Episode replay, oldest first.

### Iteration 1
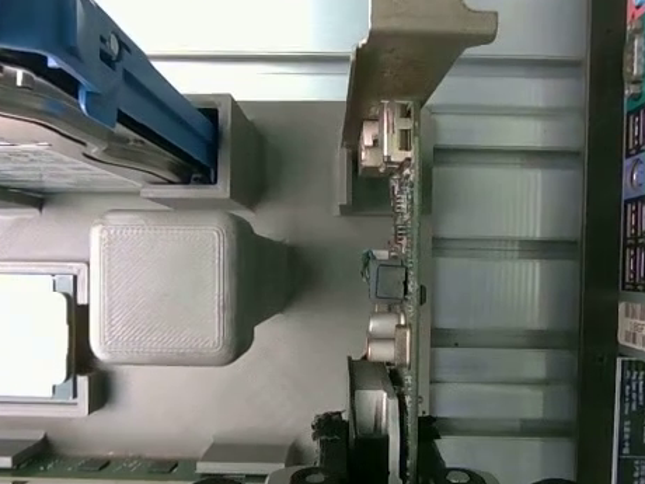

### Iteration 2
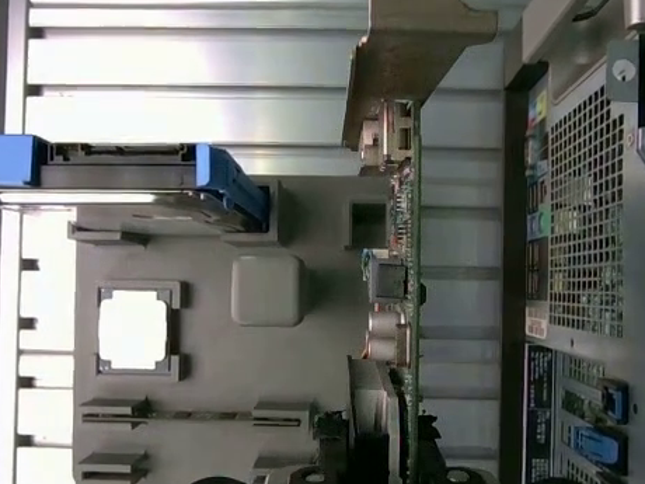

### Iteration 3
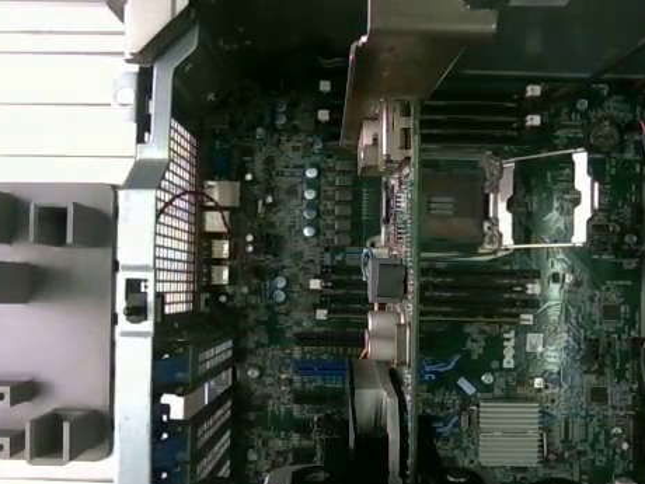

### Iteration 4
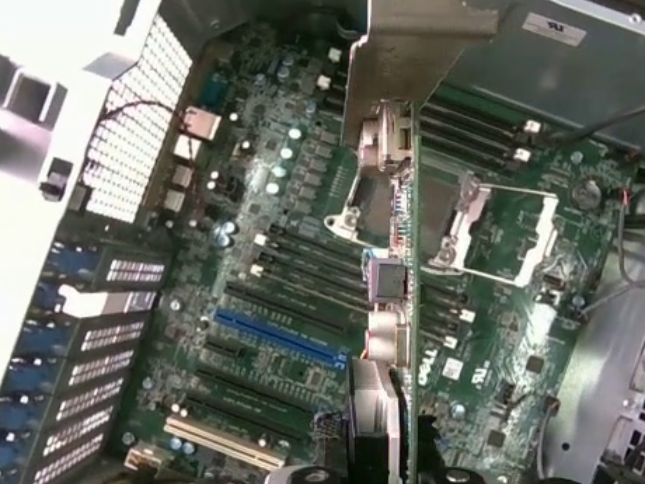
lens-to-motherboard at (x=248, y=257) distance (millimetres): 390
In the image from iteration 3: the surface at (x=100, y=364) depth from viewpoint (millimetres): 413
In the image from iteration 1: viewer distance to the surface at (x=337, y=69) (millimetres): 249
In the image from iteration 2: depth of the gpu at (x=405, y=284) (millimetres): 143
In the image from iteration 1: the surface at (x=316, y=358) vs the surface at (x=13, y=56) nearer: surface at (x=13, y=56)
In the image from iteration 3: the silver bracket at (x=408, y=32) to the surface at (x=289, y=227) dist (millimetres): 289
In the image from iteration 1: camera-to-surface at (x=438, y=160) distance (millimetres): 244
